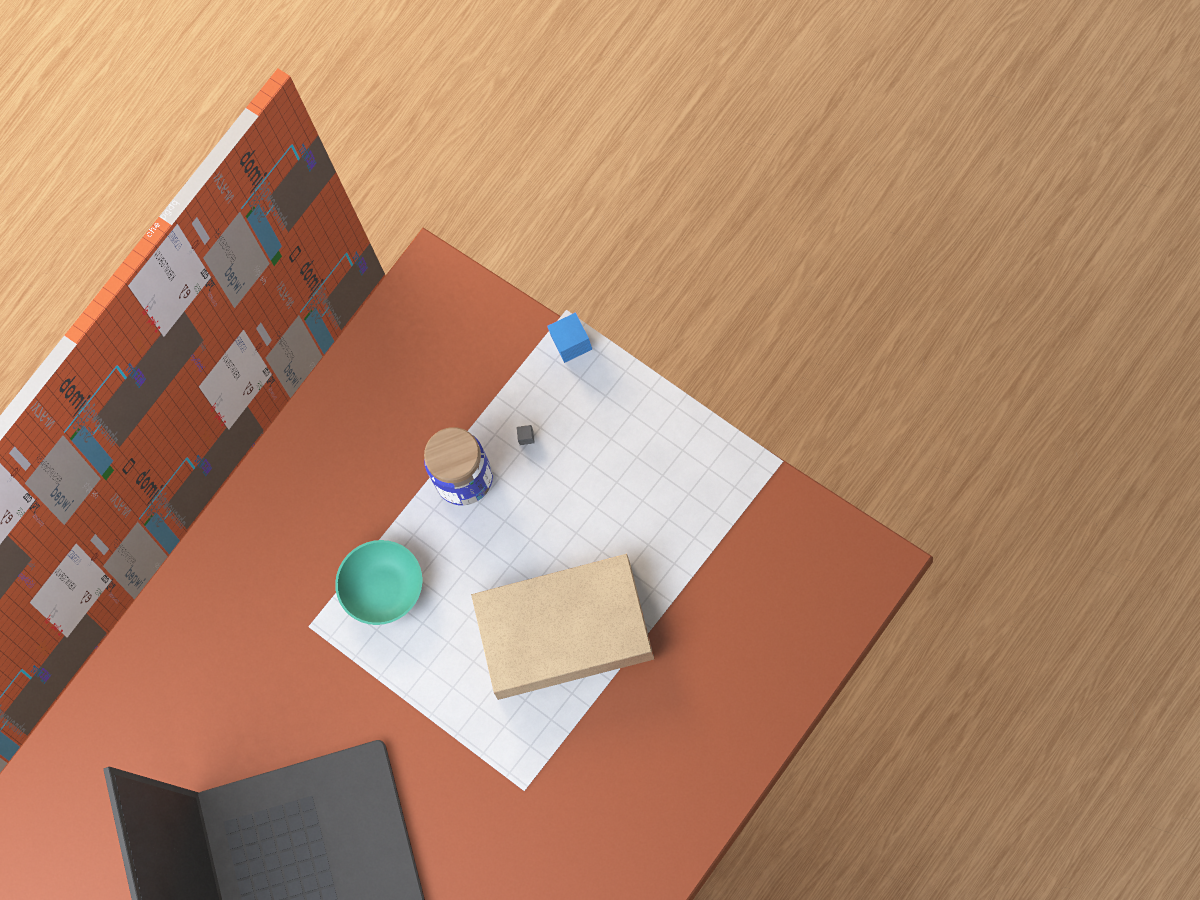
the jar seen at [458, 466] range from camera	3.61 m
camera range to the bowl seen at [378, 582]	3.68 m
the spot at pixel [406, 606] distance from lens	3.65 m
